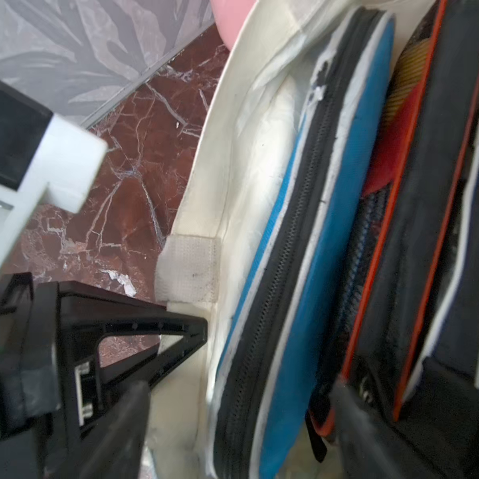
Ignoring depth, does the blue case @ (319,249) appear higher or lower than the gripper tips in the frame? higher
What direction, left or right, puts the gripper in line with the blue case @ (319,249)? right
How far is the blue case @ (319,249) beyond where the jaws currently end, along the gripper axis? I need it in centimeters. ~4.0 cm
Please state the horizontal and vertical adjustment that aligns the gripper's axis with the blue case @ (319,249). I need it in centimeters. 3.4 cm to the right / 3.3 cm up
